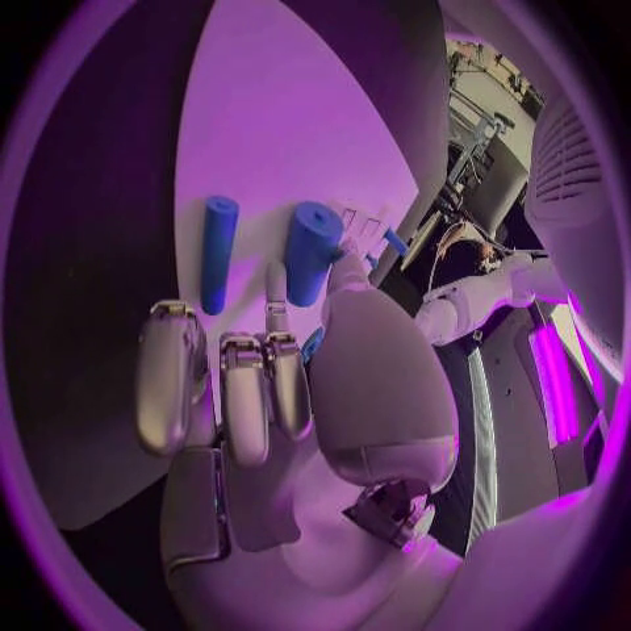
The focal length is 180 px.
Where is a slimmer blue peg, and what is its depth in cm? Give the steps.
Pixel: (217, 254)
Edge pixels: (211, 315), (223, 197)
Size in pixels = √((223 − 211)² + (315 − 197)²) = 119 px
Physical size ≈ 4.9 cm
Depth = focal length × physical size / size in pixels = 180 × 4.9 / 119 = 7.4 cm
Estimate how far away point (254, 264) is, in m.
0.111
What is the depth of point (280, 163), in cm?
7.6
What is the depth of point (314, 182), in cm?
10.0
